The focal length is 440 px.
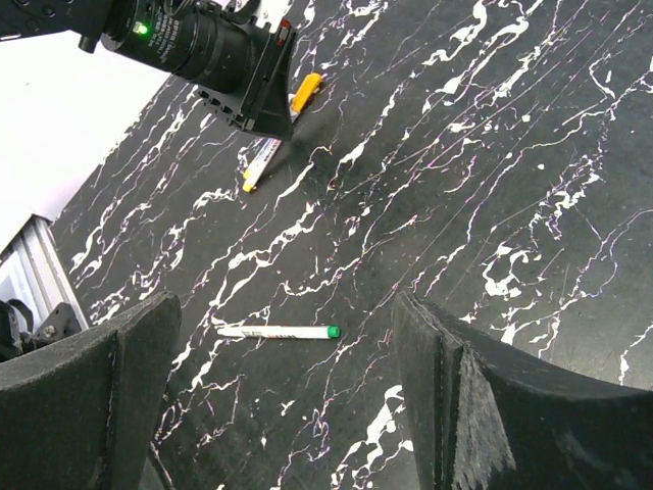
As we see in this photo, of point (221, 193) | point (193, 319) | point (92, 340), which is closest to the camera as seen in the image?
point (92, 340)

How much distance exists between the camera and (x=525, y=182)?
350 mm

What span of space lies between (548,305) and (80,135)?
67.1 centimetres

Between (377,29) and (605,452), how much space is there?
51.1cm

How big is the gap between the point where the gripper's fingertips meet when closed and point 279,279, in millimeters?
277

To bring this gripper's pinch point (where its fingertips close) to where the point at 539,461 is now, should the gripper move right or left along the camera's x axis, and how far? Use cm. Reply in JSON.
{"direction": "right", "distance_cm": 4.4}

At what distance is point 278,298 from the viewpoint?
16.34 inches

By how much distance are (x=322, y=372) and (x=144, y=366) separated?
0.878 feet

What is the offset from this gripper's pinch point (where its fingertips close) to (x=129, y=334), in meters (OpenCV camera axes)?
(-0.033, 0.003, -0.046)

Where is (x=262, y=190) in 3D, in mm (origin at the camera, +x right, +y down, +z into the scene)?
(-70, -59, 477)

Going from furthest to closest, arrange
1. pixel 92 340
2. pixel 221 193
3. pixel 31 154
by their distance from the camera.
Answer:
pixel 31 154 → pixel 221 193 → pixel 92 340

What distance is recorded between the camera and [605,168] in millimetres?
327

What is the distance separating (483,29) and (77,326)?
0.56m

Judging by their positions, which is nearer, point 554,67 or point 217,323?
point 554,67

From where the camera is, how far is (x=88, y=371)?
83 mm

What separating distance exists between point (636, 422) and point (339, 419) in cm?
32.1

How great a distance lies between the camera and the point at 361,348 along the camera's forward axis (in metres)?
0.36

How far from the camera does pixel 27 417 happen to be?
0.211 feet

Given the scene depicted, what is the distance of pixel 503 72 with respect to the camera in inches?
15.59

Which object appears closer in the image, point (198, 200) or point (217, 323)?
point (217, 323)

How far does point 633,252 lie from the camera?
29.8 centimetres

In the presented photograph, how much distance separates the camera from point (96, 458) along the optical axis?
86 millimetres

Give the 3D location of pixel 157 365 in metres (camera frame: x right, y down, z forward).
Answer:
(-0.048, 0.035, 0.124)

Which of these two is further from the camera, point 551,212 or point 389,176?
point 389,176

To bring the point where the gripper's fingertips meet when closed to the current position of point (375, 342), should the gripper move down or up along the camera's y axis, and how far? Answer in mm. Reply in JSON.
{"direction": "down", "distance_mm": 59}

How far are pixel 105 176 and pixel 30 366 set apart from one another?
63.3 centimetres

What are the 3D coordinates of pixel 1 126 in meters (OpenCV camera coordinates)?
(-0.451, -0.165, 0.591)
